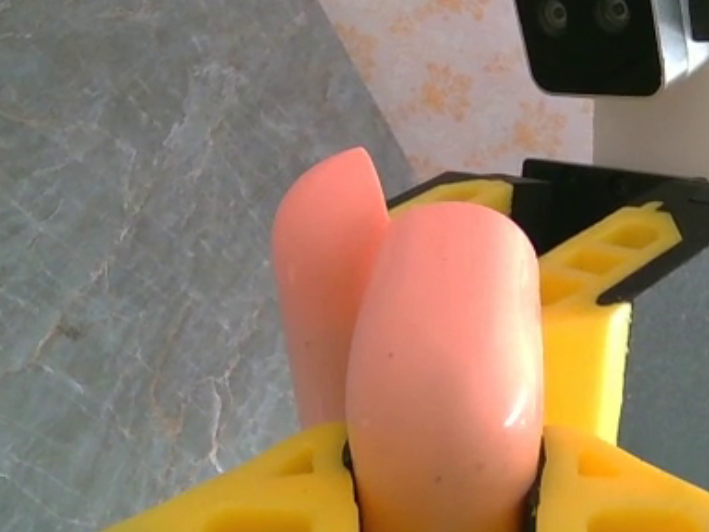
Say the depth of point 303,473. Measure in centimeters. 8.1 centimeters
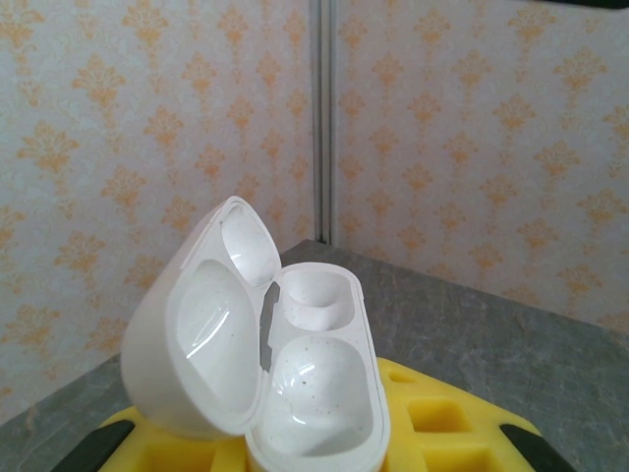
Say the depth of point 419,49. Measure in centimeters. 62.9 centimeters
